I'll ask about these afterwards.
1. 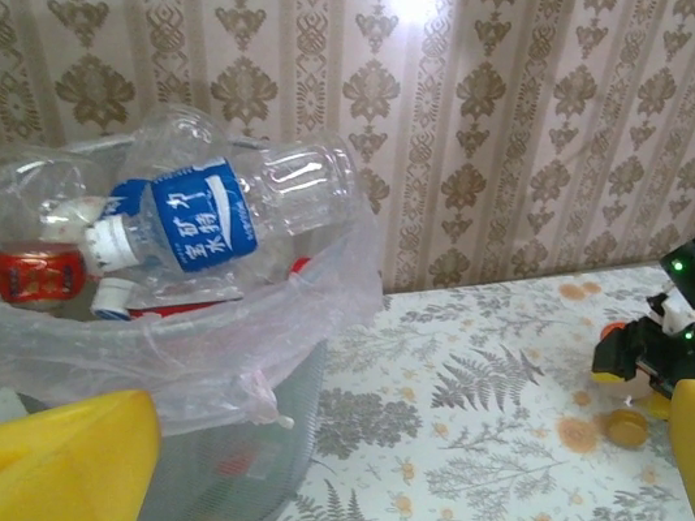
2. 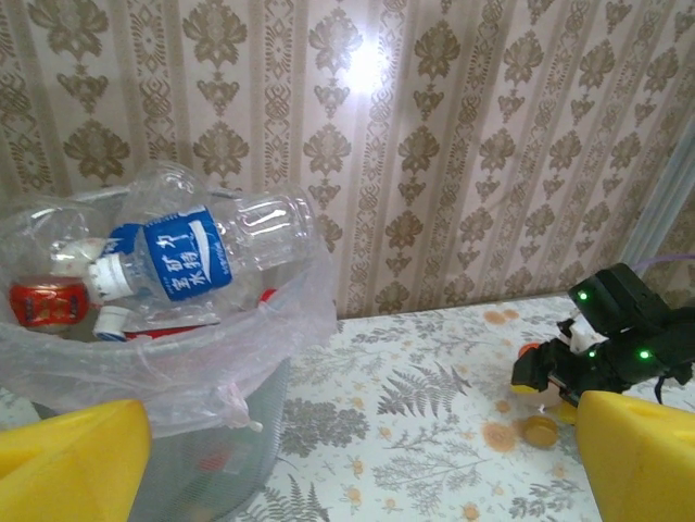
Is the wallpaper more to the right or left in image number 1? right
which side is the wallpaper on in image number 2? right
